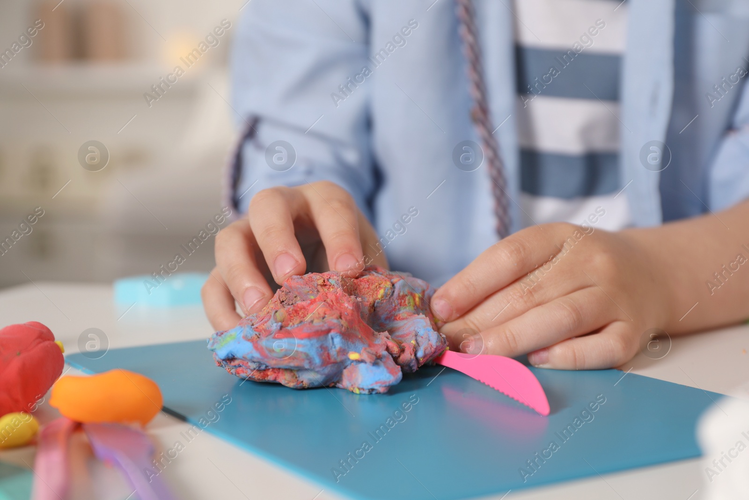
[request] depth of the pink plastic knife
Round it.
[reply] It's roughly 17 in from the lens.
[request] Which item takes up more length in the real world, the orange play dough piece at <108, 397> or the multicolored play dough lump?
[reply] The multicolored play dough lump comes out bigger.
[request] Depth comparison between the orange play dough piece at <108, 397> and the multicolored play dough lump: which is farther?
[reply] My answer is the multicolored play dough lump.
